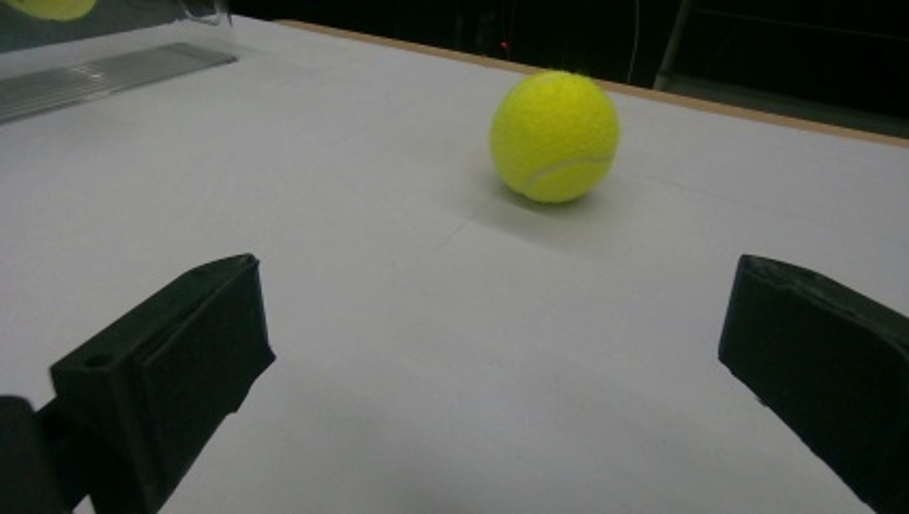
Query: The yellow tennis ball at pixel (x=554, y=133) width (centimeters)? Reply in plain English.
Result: The width across the yellow tennis ball at pixel (x=554, y=133) works out to 6.0 centimeters.
